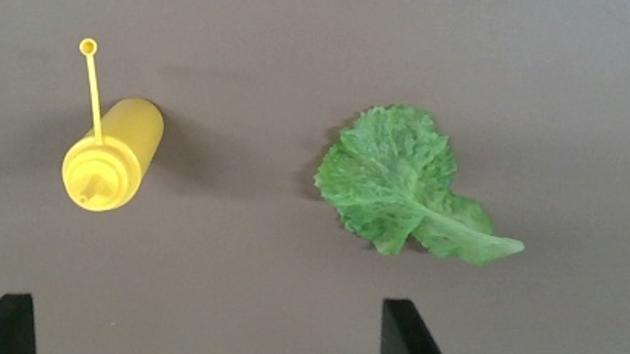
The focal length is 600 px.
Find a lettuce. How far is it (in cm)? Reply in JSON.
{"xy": [387, 177], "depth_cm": 48.2}
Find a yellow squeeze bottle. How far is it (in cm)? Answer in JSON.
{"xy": [106, 163], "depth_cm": 34.5}
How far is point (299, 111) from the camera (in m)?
0.492
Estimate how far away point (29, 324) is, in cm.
14.9
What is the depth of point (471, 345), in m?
0.529
